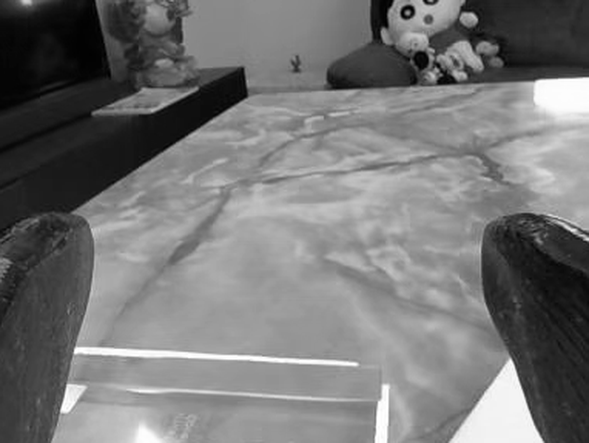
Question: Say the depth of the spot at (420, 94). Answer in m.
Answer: 0.839

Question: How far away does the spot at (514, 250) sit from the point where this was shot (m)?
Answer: 0.095

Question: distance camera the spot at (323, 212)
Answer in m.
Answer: 0.501

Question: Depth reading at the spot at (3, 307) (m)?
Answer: 0.065

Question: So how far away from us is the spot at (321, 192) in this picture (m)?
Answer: 0.545

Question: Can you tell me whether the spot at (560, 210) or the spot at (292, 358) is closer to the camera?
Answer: spot at (292, 358)

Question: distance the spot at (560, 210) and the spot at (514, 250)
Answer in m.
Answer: 0.400

